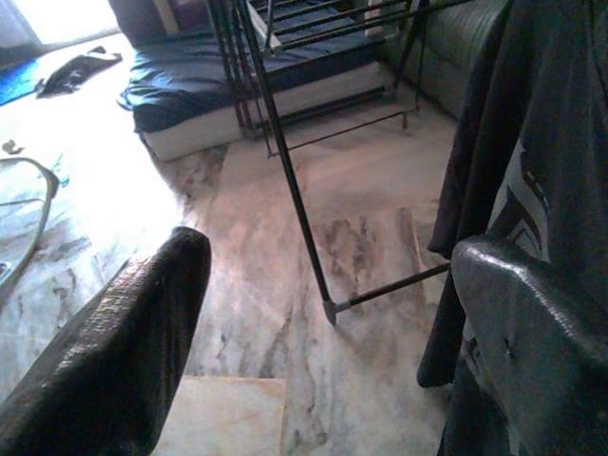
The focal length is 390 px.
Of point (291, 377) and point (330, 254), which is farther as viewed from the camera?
point (330, 254)

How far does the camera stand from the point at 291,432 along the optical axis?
0.652m

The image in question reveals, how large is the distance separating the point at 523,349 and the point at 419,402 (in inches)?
26.31

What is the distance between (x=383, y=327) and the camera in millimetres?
762

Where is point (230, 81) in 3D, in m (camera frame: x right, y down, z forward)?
(-0.200, -0.399, 1.025)

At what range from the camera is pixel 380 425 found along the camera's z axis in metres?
0.642

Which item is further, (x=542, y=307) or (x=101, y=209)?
(x=101, y=209)

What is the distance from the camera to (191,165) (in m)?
1.175

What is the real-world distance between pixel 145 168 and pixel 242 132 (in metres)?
0.322

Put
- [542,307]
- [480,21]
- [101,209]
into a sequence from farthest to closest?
[101,209]
[480,21]
[542,307]

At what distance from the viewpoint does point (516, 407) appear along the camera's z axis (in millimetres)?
73

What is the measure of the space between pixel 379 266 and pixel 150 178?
74.4cm

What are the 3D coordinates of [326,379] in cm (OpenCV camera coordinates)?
(4.0, 27.9, 70.7)

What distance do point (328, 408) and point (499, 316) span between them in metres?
0.663

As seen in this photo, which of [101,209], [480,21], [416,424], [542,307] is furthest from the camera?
[101,209]

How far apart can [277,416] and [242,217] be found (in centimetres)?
50.7

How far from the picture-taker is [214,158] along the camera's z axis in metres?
1.186

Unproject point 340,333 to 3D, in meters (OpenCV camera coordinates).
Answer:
(0.071, 0.209, 0.764)

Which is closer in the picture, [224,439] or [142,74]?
[224,439]

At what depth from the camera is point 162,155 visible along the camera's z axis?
1.174 meters

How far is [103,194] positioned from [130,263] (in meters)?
1.208

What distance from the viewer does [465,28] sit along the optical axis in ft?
2.844

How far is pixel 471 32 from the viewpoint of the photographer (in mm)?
839
